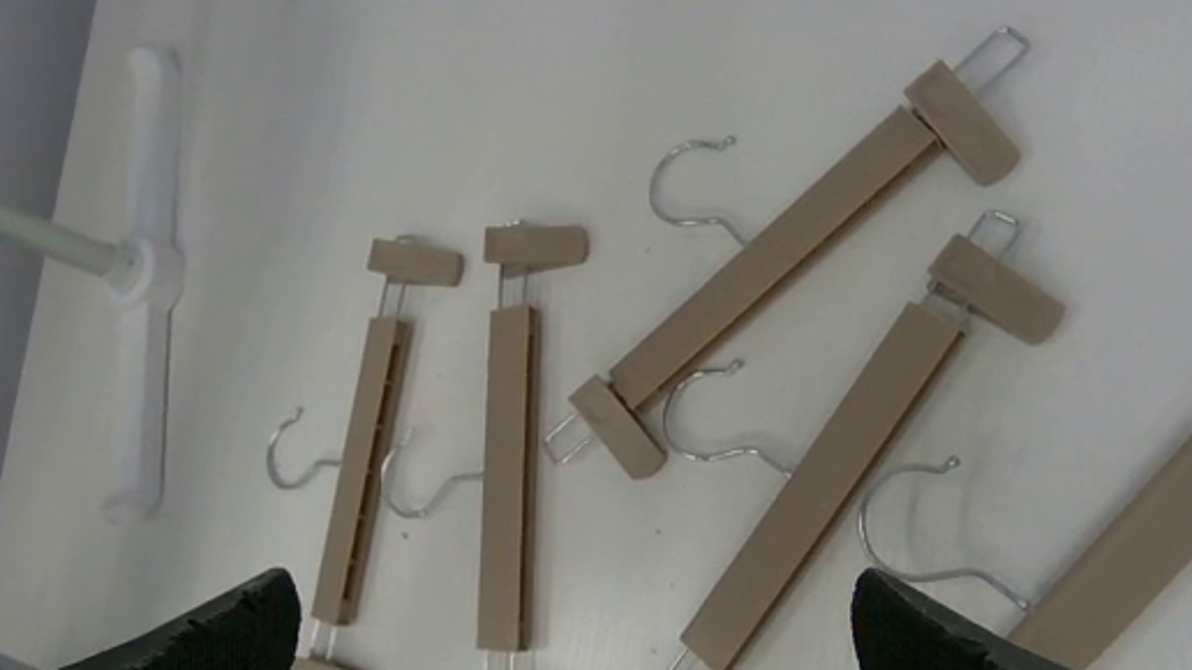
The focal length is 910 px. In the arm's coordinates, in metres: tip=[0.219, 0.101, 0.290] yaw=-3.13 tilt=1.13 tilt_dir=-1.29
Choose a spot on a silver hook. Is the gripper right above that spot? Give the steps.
Silver hook: at (934, 470)
Going straight down, the gripper lands at: (897, 612)
Gap right in the image ≈ 0.020 m
Gap up in the image ≈ 0.061 m
Image right, in the arm's axes = (cos(yaw), sin(yaw)) = (cos(-3.13), sin(-3.13)) = (-1.000, -0.012)
Image up, in the arm's axes = (-sin(yaw), cos(yaw)) = (0.012, -1.000)
Move = gap right × image right + gap up × image up = 0.020 × (-1.000, -0.012) + 0.061 × (0.012, -1.000) = (-0.019, -0.061) m
Target = tip + move = (0.219, 0.101) + (-0.019, -0.061) = (0.200, 0.040) m
Length of the move = √((-0.019)² + (-0.061)²) = 0.064 m
Lined up (within 0.02 m)? 0.064 ≥ 0.02, so no
